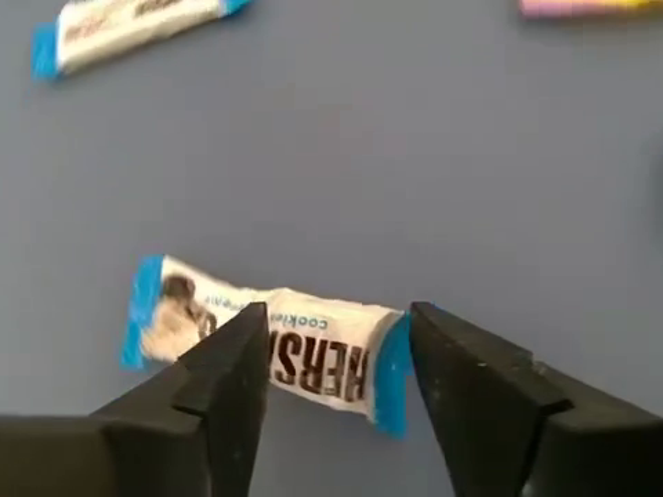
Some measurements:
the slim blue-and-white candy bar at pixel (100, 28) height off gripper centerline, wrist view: 8.0 centimetres up
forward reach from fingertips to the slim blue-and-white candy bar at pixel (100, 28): 10.5 centimetres
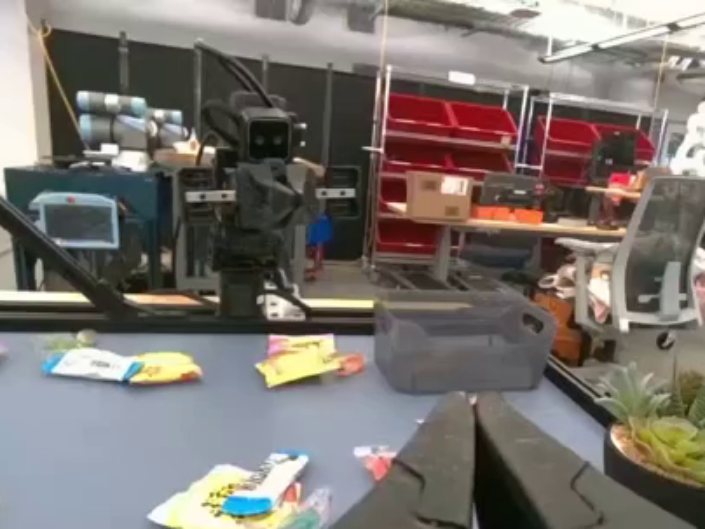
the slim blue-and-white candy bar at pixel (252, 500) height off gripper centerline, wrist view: 18.6 centimetres down
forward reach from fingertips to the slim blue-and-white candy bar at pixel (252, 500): 20.8 centimetres
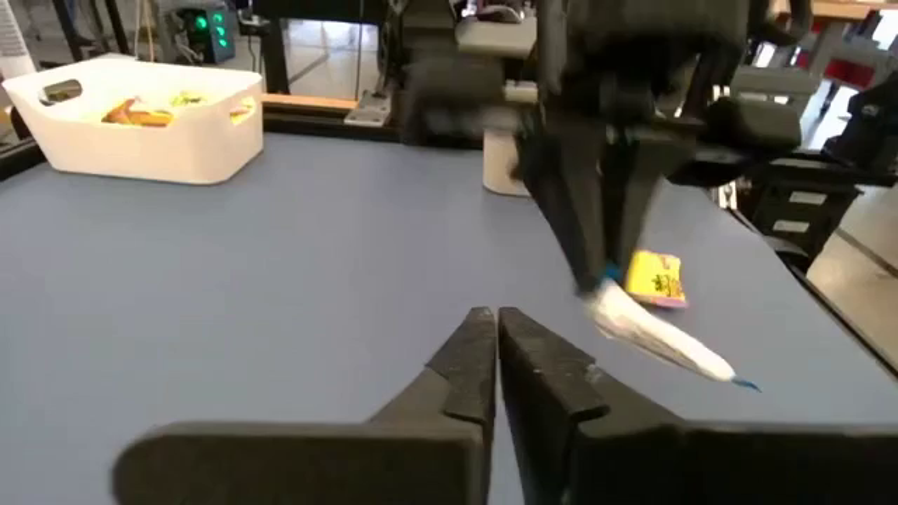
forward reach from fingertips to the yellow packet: 21.1 centimetres
